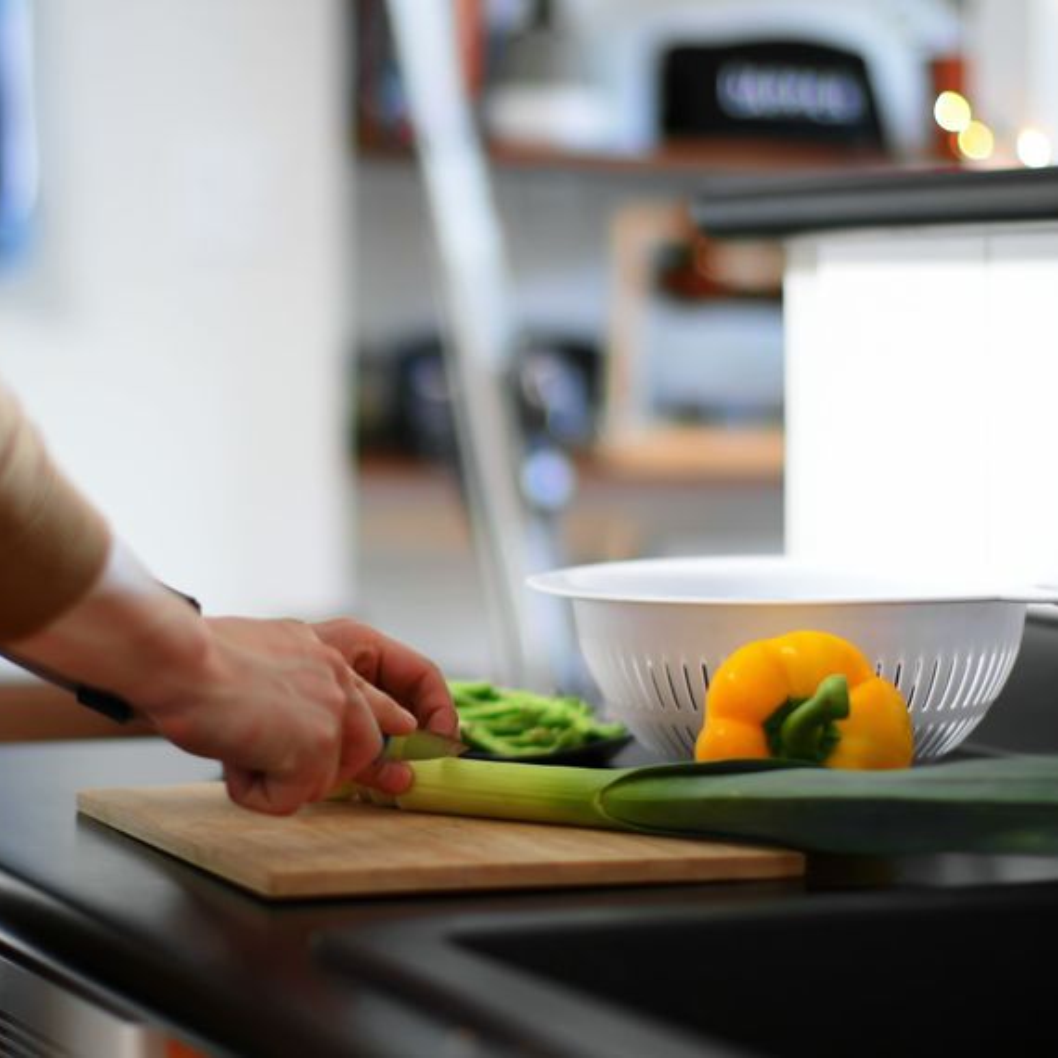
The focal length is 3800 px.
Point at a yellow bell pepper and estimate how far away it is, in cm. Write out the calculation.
Position in the image: (804, 706)
Edge pixels: (708, 695), (908, 719)
Span in pixels = √((908 − 708)² + (719 − 695)²) = 201 px
Actual span ≈ 9.5 cm
Distance from the camera = focal length × actual span / span in pixels = 3800 × 9.5 / 201 = 179.6 cm
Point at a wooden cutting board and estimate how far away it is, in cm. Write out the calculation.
Position in the image: (411, 849)
Edge pixels: (78, 806), (800, 873)
Span in pixels = √((800 − 78)² + (873 − 806)²) = 725 px
Actual span ≈ 32.0 cm
Distance from the camera = focal length × actual span / span in pixels = 3800 × 32.0 / 725 = 167.7 cm
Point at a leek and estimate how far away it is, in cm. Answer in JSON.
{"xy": [830, 804], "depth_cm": 165.0}
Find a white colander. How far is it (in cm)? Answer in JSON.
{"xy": [776, 598], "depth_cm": 200.2}
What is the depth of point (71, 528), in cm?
151.4
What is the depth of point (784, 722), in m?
1.781
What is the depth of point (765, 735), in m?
1.790
